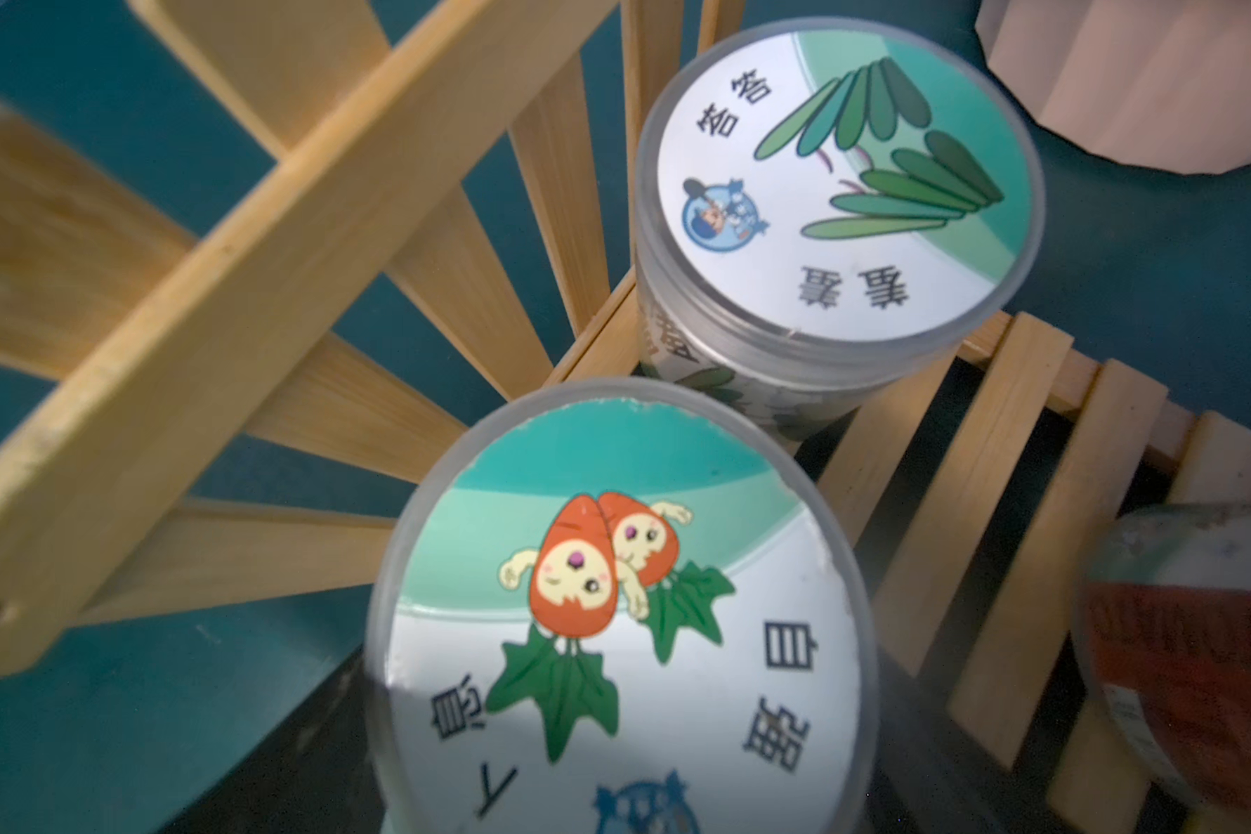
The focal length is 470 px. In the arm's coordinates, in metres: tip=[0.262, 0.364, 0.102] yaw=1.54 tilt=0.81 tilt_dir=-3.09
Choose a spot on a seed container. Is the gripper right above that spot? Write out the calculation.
Seed container: pixel (620, 622)
Where the gripper would land: (597, 666)
Error right in the image ≈ 0.006 m
Error up in the image ≈ 0.010 m
Image right, in the arm's axes = (cos(yaw), sin(yaw)) = (cos(1.54), sin(1.54)) = (0.031, 1.000)
Image up, in the arm's axes = (-sin(yaw), cos(yaw)) = (-1.000, 0.031)
Move = error right × image right + error up × image up = 0.006 × (0.031, 1.000) + 0.010 × (-1.000, 0.031) = (-0.010, 0.006) m
Goal = tip + move = (0.262, 0.364) + (-0.010, 0.006) = (0.252, 0.370) m
Distance to move = √((-0.010)² + 0.006²) = 0.012 m
Lined up (within 0.02 m)? 0.012 < 0.02, so yes
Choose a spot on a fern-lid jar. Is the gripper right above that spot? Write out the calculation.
Fern-lid jar: pixel (839, 183)
Where the gripper would land: (597, 666)
Error right in the image ≈ 0.050 m
Error up in the image ≈ 0.088 m
Image right, in the arm's axes = (cos(yaw), sin(yaw)) = (cos(1.54), sin(1.54)) = (0.031, 1.000)
Image up, in the arm's axes = (-sin(yaw), cos(yaw)) = (-1.000, 0.031)
Move = error right × image right + error up × image up = 0.050 × (0.031, 1.000) + 0.088 × (-1.000, 0.031) = (-0.086, 0.053) m
Goal = tip + move = (0.262, 0.364) + (-0.086, 0.053) = (0.176, 0.417) m
Distance to move = √((-0.086)² + 0.053²) = 0.101 m
Lined up (within 0.02 m)? 0.101 ≥ 0.02, so no
